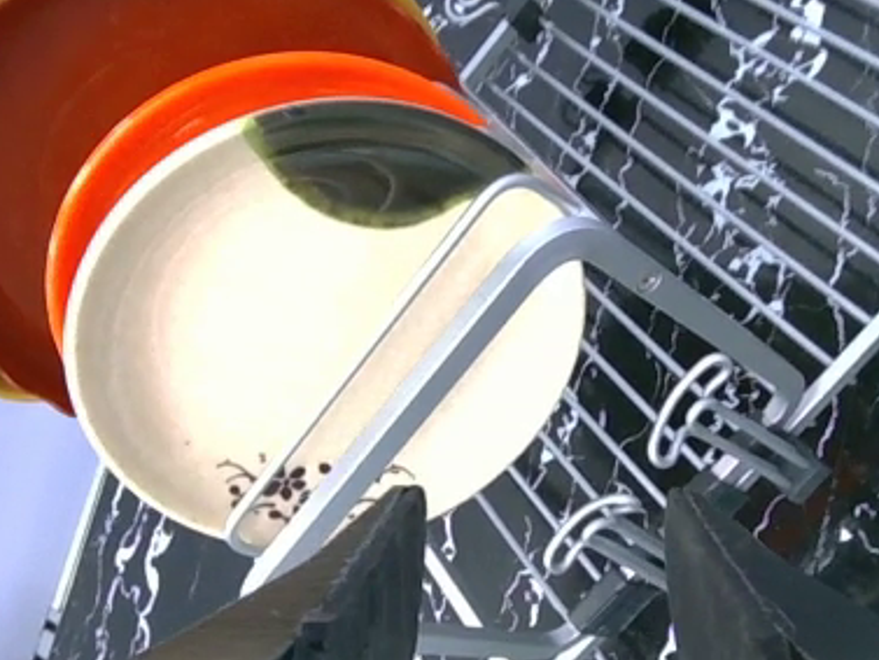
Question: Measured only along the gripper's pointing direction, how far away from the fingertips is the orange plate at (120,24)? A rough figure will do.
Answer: About 16 cm.

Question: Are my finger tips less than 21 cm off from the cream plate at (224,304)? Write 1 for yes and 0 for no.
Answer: 1

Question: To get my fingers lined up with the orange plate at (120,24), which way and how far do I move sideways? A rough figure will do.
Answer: Best guess: 12 cm left.

